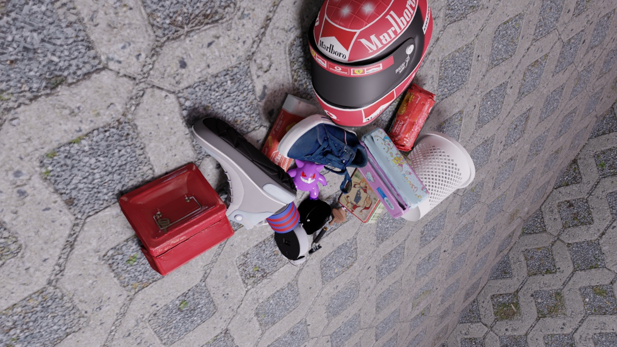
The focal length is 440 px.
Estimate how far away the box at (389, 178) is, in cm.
109.3
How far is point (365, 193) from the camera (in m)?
1.147
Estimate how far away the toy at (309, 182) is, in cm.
102.9
